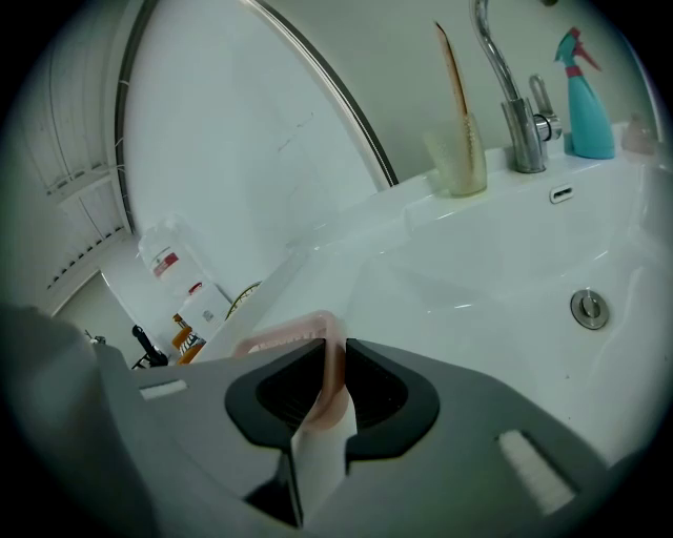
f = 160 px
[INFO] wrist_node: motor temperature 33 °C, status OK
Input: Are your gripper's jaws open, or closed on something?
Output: Closed on a pinkish object
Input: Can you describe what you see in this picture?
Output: A gripper holds a pinkish plastic-looking object beside a white sink with a chrome tap, a teal spray bottle and a cup with a brush-like item in it, while some bottles stand off to the left.
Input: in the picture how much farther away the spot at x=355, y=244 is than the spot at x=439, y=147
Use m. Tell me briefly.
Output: The gap is 0.132 m.
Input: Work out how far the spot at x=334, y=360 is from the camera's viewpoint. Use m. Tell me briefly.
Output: The camera is 0.095 m from the spot at x=334, y=360.
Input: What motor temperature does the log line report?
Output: 33 °C
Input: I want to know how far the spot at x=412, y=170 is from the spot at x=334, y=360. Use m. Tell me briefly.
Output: It comes to 0.468 m.
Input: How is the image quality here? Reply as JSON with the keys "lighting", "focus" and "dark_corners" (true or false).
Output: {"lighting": "somewhat dim with a cool greenish tint", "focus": "slightly soft", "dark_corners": true}
